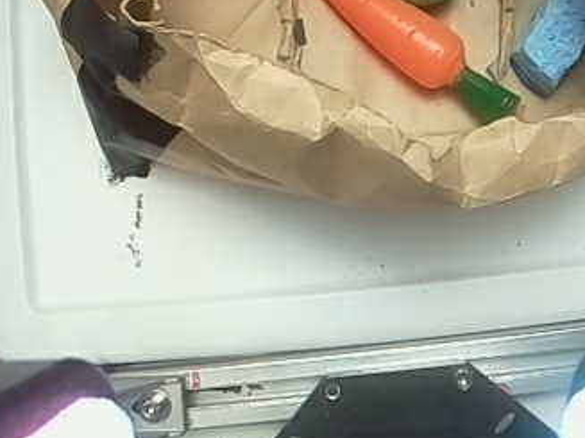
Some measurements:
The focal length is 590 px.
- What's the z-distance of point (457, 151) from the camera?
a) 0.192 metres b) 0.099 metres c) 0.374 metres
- a)
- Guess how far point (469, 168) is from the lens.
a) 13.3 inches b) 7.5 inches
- b)
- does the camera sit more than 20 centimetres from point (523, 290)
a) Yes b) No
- a)
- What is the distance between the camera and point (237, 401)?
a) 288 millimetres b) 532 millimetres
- a)
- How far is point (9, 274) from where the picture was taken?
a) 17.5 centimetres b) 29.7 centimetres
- b)
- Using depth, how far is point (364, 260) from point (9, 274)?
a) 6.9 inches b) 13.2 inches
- a)
